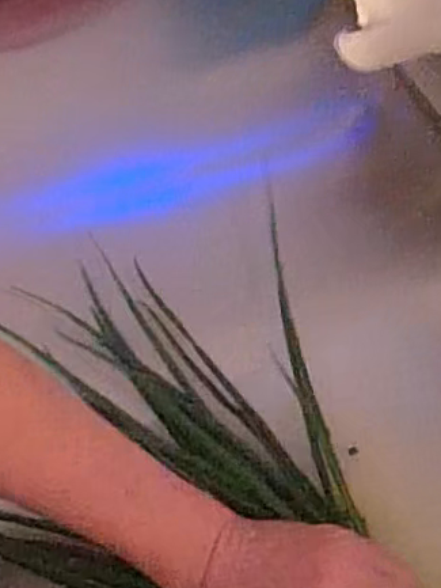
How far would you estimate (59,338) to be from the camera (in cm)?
50.5

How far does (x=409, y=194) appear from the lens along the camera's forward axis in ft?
2.170

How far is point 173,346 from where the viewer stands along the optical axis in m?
0.499

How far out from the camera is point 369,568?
1.269 feet

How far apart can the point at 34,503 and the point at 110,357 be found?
0.440 ft

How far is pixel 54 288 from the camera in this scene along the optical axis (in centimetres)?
53.3

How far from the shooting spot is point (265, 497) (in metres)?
0.443

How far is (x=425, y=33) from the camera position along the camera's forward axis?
429mm

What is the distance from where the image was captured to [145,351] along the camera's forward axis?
498 millimetres

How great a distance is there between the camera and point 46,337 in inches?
20.02

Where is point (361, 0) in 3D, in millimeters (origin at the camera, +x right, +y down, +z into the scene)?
(97, -201, 503)

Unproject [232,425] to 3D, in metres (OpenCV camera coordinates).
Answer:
(0.008, 0.080, 0.470)

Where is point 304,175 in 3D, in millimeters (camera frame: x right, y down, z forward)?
(95, -133, 836)
